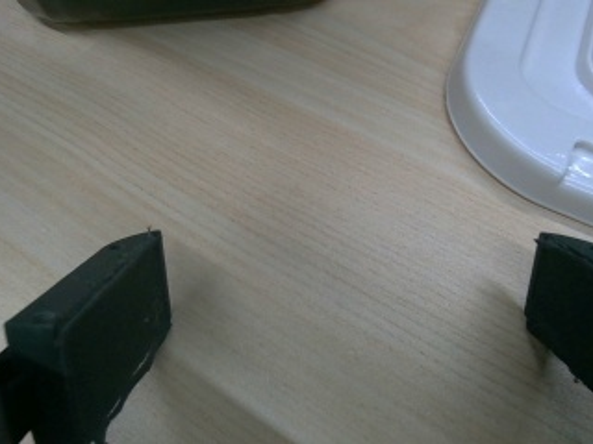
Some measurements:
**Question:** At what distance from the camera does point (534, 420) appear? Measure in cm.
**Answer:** Roughly 8.7 cm.

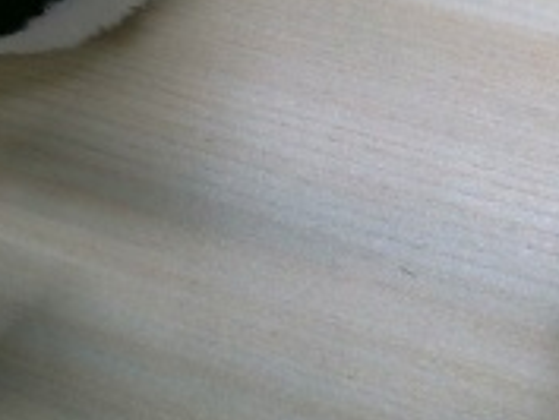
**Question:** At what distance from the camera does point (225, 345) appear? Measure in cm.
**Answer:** Roughly 10.0 cm.

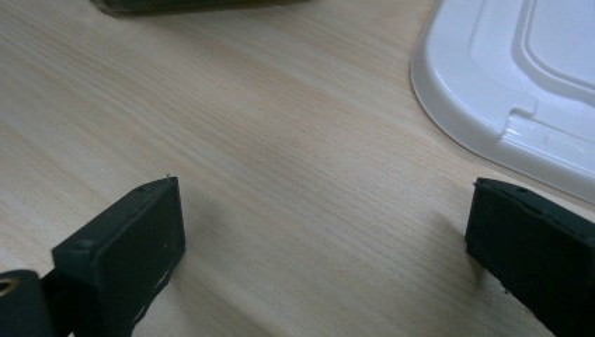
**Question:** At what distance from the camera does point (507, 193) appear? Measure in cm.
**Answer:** Roughly 7.0 cm.

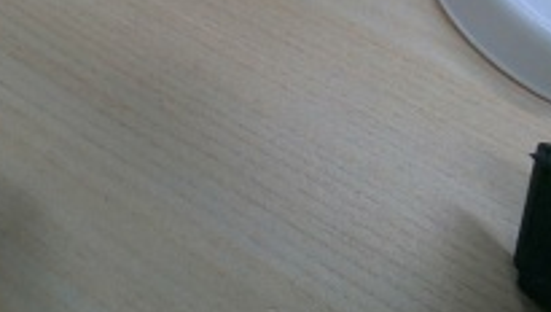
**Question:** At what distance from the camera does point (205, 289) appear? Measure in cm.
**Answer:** Roughly 9.7 cm.

